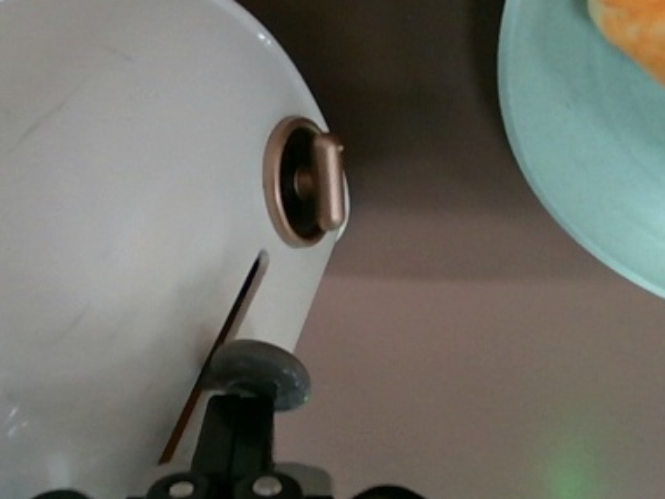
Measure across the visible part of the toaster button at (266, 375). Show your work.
Physical size ~ 2.3 cm
Edge pixels: (212, 357), (310, 390)
Apparent size = sqrt((310 - 212)**2 + (390 - 357)**2) = 103 px
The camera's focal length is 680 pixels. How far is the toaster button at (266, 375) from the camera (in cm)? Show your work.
Depth = focal length * physical size / apparent size = 680 * 2.3 / 103 = 15.2 cm
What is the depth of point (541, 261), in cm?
25.9
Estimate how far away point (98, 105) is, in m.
0.166
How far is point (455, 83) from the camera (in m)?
0.213
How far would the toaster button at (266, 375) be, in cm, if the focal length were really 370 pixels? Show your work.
Depth = focal length * physical size / apparent size = 370 * 2.3 / 103 = 8.3 cm
